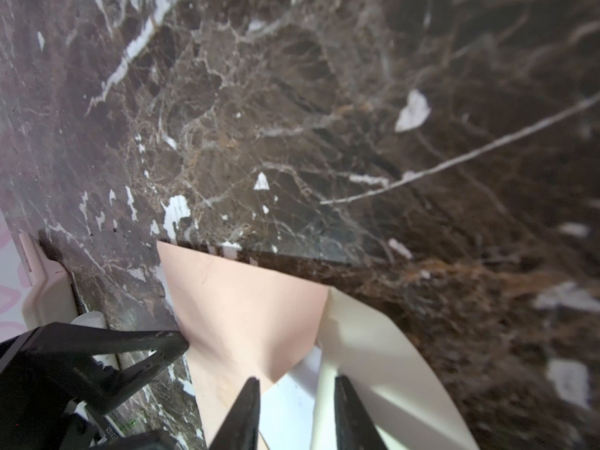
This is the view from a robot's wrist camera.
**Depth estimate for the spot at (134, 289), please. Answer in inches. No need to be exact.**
around 7 inches

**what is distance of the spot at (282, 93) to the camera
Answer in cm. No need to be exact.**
around 8 centimetres

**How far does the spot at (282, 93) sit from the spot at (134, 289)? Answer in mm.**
around 176 millimetres

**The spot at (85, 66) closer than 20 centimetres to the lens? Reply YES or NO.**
YES

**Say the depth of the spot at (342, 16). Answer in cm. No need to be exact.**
around 6 centimetres

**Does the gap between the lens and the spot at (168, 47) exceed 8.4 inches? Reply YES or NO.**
NO

